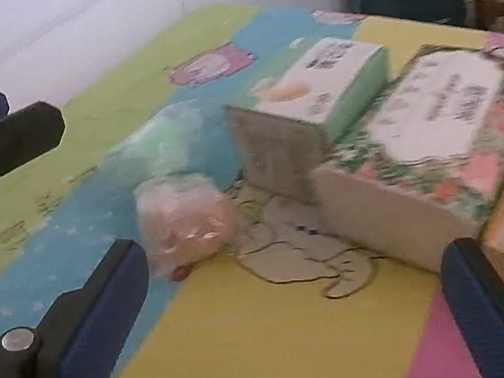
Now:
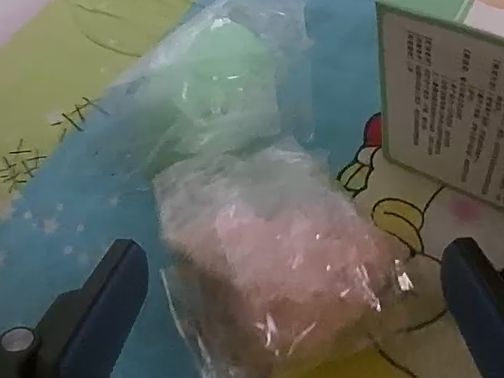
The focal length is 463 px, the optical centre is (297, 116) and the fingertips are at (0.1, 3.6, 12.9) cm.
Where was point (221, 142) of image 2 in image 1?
[164, 173]
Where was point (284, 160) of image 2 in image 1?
[193, 177]
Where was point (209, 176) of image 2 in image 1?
[157, 183]
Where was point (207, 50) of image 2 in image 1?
[157, 133]
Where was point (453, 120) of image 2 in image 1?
[264, 154]
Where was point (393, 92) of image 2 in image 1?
[240, 146]
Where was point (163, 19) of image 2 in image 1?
[132, 123]
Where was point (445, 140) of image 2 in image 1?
[264, 166]
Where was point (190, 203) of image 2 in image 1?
[148, 194]
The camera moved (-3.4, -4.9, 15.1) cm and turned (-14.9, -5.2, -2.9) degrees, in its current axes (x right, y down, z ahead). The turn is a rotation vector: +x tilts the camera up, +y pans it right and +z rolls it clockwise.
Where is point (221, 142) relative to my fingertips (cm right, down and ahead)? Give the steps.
Match in image 1: (164, 173)
Lens distortion: small
Corrected for the turn = (164, 173) rotated by (14.9, 5.2, 2.9) degrees = (209, 46)
Shift in y = 46 − 142 = -96 px
Pixels from centre = 46 − 116 = -70 px
Depth = (focal length × move down − pixels from centre × move ahead) / shift = (463 × (-4.9) − (-70) × 15.1) / (-96) = (-2268.7 − (-1057)) / (-96) = -1211.7 / (-96) = 12.6 cm
Right of the camera = (x − centre x) × depth / focal length = (221 − 297) × 12.6 / 463 = -2.1 cm
Down from the camera = (y − centre y) × depth / focal length = (142 − 116) × 12.6 / 463 = 0.7 cm
Offset = (right, down, depth) − fingertips = (-2.1, 0.7, 12.6) − (0.1, 3.6, 12.9) = (-2.2, -2.9, -0.3) cm
Would closing now pinch that exact spot? no
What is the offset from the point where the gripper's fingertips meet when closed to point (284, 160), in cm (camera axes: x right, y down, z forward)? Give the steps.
Match in image 1: (193, 177)
Lens distortion: small
Corrected for the turn = (193, 177) rotated by (14.9, 5.2, 2.9) degrees = (237, 52)
Shift in y = 52 − 160 = -108 px
Pixels from centre = 52 − 116 = -64 px
Depth = (focal length × move down − pixels from centre × move ahead) / shift = (463 × (-4.9) − (-64) × 15.1) / (-108) = (-2268.7 − (-966.4)) / (-108) = -1302.3 / (-108) = 12.1 cm
Right of the camera = (x − centre x) × depth / focal length = (284 − 297) × 12.1 / 463 = -0.3 cm
Down from the camera = (y − centre y) × depth / focal length = (160 − 116) × 12.1 / 463 = 1.1 cm
Offset = (right, down, depth) − fingertips = (-0.3, 1.1, 12.1) − (0.1, 3.6, 12.9) = (-0.4, -2.5, -0.8) cm
Would closing now pinch that exact spot? no
